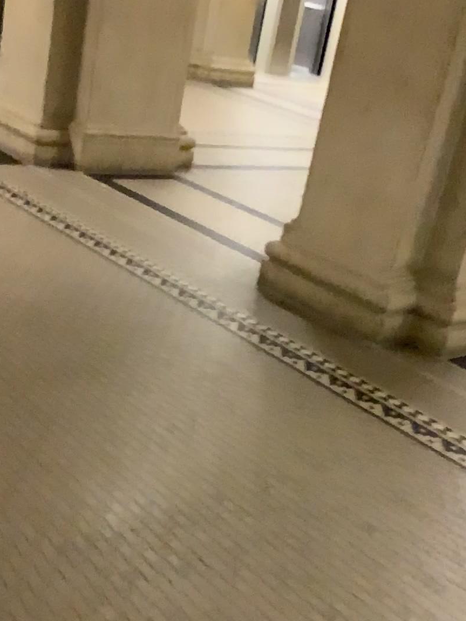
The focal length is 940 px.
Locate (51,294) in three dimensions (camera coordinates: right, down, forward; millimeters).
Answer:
(-689, -60, 3555)

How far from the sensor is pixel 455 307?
380 cm

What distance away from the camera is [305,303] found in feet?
12.9

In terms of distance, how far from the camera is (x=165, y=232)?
185 inches

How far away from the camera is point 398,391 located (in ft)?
10.9

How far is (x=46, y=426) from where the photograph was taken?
255cm

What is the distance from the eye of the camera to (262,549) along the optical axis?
7.25 ft

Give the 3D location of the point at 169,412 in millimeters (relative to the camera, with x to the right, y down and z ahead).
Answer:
(-190, 307, 2791)

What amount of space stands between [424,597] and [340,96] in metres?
2.26

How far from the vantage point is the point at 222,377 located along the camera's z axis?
3.13 meters

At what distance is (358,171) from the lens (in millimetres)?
3794

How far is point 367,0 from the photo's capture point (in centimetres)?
369

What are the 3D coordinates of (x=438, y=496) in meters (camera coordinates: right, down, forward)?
(0.58, 0.53, 2.63)

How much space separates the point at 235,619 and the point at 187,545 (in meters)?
0.28
